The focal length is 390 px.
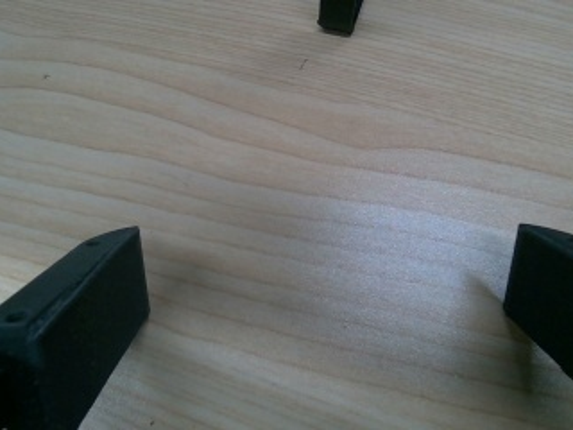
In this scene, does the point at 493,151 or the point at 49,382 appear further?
the point at 493,151

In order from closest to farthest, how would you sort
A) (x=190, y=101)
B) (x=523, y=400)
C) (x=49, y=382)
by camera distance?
(x=49, y=382), (x=523, y=400), (x=190, y=101)

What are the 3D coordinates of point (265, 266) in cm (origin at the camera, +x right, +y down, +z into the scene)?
(-0.3, 0.9, 6.6)

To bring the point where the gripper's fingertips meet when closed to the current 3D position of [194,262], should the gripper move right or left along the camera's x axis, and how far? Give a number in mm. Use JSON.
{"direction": "left", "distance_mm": 25}

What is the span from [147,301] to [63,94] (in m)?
0.05

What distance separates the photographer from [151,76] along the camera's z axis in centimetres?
8.3

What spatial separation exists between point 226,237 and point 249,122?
0.96 inches

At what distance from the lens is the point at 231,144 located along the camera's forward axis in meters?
0.08

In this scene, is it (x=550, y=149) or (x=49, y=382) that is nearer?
(x=49, y=382)

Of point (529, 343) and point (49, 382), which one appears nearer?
point (49, 382)

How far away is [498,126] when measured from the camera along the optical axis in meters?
0.08

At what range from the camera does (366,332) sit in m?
0.06

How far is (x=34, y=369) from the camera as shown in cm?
3.3

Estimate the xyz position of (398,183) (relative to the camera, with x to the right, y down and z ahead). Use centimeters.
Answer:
(2.1, -0.6, 7.2)

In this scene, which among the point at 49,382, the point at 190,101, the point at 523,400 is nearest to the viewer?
the point at 49,382

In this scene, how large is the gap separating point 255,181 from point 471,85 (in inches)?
1.96

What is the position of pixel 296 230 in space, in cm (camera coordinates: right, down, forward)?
(0.2, 0.3, 6.8)

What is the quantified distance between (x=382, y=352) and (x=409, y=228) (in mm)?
22

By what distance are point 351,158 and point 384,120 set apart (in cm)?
1.1

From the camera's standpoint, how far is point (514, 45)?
8.4cm

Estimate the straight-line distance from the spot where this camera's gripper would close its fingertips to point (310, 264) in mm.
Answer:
47

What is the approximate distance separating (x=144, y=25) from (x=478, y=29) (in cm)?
7.6

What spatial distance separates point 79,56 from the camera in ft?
0.28

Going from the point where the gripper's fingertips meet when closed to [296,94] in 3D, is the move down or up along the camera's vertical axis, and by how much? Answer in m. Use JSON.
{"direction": "up", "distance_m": 0.031}

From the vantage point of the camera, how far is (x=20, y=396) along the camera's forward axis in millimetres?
34

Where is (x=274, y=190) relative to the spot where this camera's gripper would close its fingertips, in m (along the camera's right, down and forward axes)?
(-0.012, -0.011, -0.041)

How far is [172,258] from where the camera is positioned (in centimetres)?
6.7
